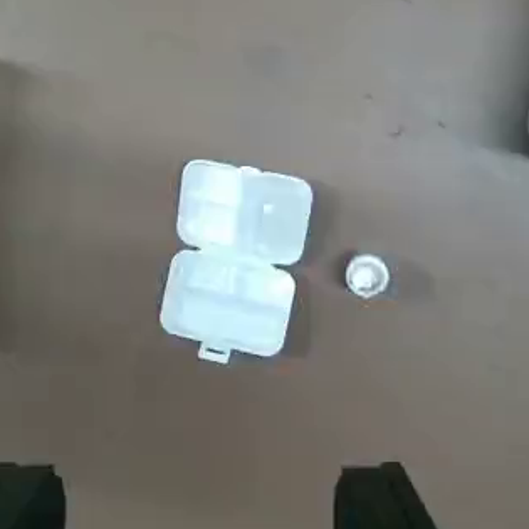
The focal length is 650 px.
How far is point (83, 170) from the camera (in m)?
0.583
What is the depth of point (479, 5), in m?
0.499
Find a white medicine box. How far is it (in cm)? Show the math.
Location: (242, 215)
Opposite edges: (220, 362), (250, 166)
Span in pixels = sqrt((250 - 220)^2 + (362 - 166)^2) = 198 px
Physical span ≈ 16.6 cm
Distance = focal length * physical span / span in pixels = 650 * 16.6 / 198 = 54.5 cm
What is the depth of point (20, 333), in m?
0.625
